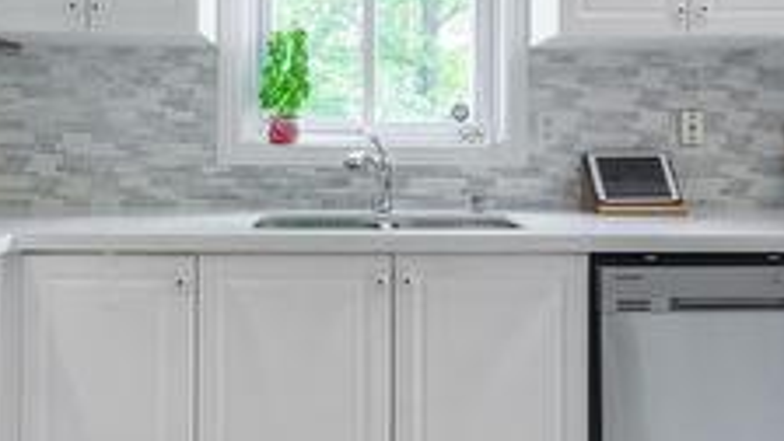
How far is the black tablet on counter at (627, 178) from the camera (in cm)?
285.7
